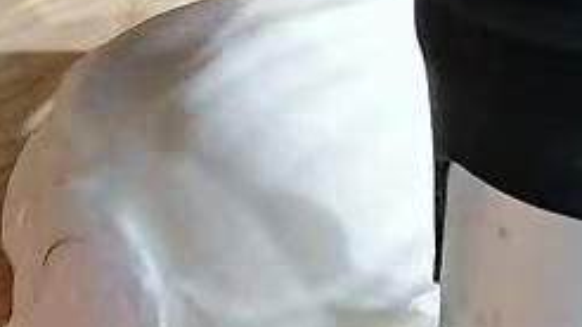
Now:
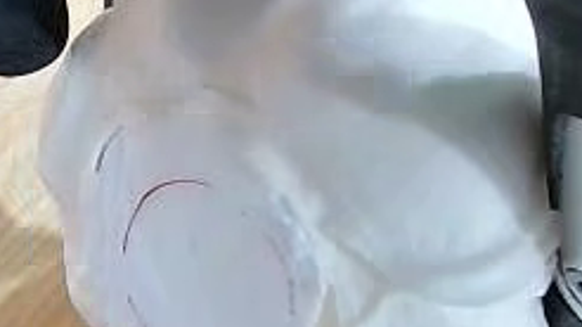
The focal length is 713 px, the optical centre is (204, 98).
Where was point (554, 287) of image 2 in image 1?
on the gripper
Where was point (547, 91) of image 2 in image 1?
on the gripper
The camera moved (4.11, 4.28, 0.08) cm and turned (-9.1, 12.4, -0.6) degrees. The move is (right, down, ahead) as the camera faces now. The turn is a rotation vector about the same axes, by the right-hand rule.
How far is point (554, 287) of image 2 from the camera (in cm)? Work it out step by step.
Match in image 1: it moves with the camera, so can't triangulate
Estimated depth ~ 8.8 cm
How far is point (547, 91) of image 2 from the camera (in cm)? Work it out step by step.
Match in image 1: it moves with the camera, so can't triangulate
Estimated depth ~ 7.6 cm
